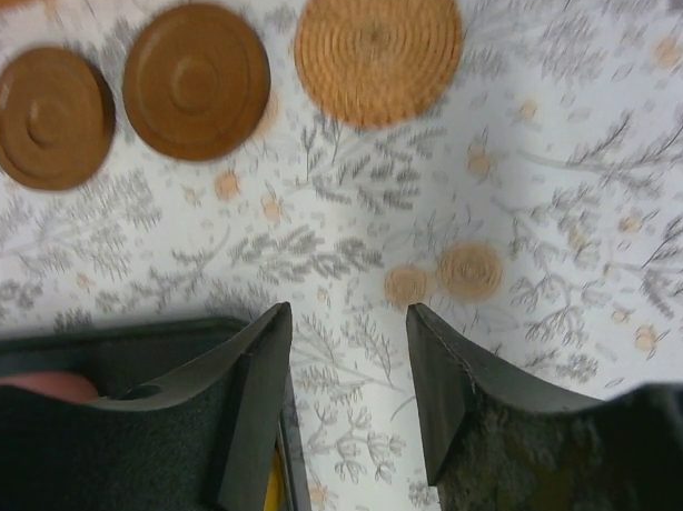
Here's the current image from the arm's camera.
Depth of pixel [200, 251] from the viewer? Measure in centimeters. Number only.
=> 32
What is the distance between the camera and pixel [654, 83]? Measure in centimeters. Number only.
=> 24
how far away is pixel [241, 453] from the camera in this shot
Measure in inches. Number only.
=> 3
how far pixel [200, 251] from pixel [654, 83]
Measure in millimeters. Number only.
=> 303
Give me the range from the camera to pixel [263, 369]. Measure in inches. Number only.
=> 4
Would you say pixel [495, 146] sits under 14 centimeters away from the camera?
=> No
